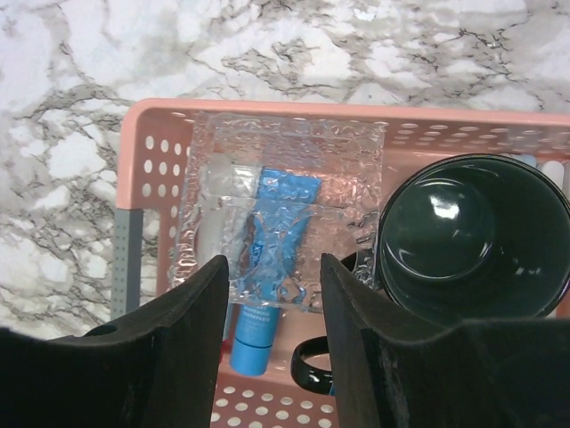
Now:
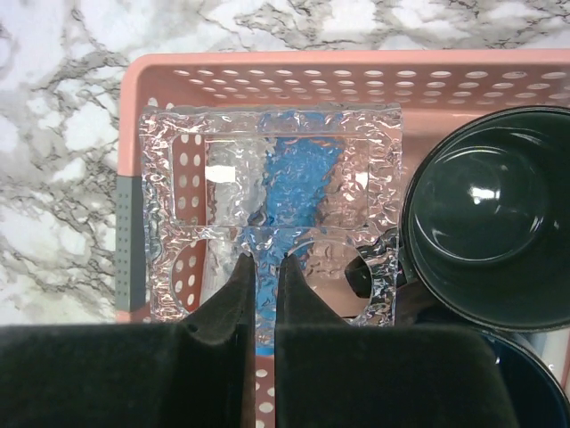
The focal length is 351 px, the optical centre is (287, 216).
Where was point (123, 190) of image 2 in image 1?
[121, 222]
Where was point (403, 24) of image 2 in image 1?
[375, 73]
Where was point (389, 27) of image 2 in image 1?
[362, 75]
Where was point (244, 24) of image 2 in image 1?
[231, 66]
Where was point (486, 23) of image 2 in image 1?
[444, 76]
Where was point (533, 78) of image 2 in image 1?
[484, 131]
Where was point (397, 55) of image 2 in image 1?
[374, 110]
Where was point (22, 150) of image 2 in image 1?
[1, 177]
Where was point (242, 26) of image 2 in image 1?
[229, 67]
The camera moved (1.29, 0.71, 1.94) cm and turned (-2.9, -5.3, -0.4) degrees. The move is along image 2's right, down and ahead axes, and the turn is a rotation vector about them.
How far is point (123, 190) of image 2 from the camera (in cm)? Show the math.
Match in image 1: (121, 222)
Lens distortion: small
Corrected for the turn = (121, 222) rotated by (2.9, 5.3, 0.4) degrees = (159, 203)
Shift in x = 159 - 123 = 36 px
Pixels from centre = 159 - 287 = -128 px
Depth = (focal length · move right - pixels from centre · move ahead) / shift = (351 · 1.29 - (-128) · 1.94) / 36 = (452.79 - (-248.32)) / 36 = 701.11 / 36 = 19.5 cm
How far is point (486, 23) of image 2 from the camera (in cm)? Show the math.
Match in image 1: (444, 76)
Lens distortion: small
Corrected for the turn = (444, 76) rotated by (2.9, 5.3, 0.4) degrees = (490, 49)
Shift in y = 49 - 23 = 26 px
Pixels from centre = 49 - 216 = -167 px
Depth = (focal length · move down - pixels from centre · move ahead) / shift = (351 · 0.71 - (-167) · 1.94) / 26 = (249.21 - (-323.98)) / 26 = 573.19 / 26 = 22.0 cm
